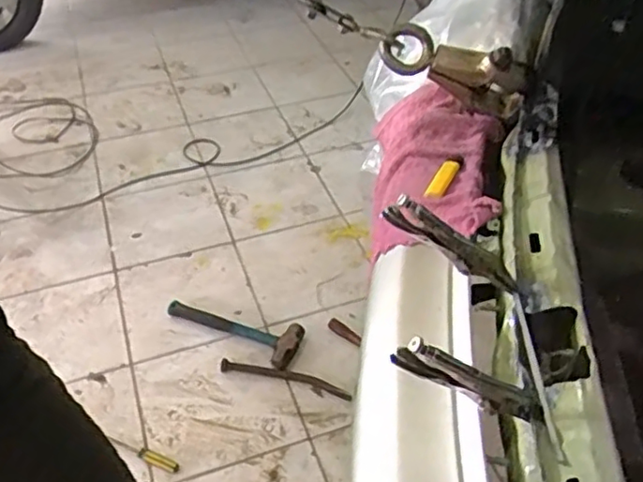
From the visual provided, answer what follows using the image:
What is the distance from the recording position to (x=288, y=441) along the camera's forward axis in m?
1.28

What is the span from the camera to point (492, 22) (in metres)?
1.03

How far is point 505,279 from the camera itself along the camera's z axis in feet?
1.99

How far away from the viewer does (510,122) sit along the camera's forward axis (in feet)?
2.94

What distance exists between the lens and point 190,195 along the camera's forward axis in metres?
1.89

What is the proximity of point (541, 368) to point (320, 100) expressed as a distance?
66.73 inches

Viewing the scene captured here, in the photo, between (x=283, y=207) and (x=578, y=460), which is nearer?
(x=578, y=460)

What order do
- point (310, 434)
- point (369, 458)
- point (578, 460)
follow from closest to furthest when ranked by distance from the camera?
point (578, 460)
point (369, 458)
point (310, 434)

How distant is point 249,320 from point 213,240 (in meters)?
0.28

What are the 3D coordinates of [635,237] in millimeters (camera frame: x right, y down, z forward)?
(507, -5, 1040)

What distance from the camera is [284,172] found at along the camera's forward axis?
1951 millimetres

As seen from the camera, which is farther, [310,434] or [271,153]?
[271,153]

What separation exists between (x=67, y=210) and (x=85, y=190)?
114 mm

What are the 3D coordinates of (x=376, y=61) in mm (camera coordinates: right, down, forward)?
(88, -288, 1036)

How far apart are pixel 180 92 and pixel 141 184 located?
57.2 centimetres

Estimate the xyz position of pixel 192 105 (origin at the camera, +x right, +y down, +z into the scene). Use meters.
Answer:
(-0.450, -0.473, 2.255)

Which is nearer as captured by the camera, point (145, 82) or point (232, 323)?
point (232, 323)

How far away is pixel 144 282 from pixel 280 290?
342 millimetres

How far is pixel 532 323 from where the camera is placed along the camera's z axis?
619 mm

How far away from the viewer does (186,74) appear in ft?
8.08

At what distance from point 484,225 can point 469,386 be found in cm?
29.0

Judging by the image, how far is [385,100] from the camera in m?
1.02

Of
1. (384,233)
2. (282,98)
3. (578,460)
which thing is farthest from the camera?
(282,98)
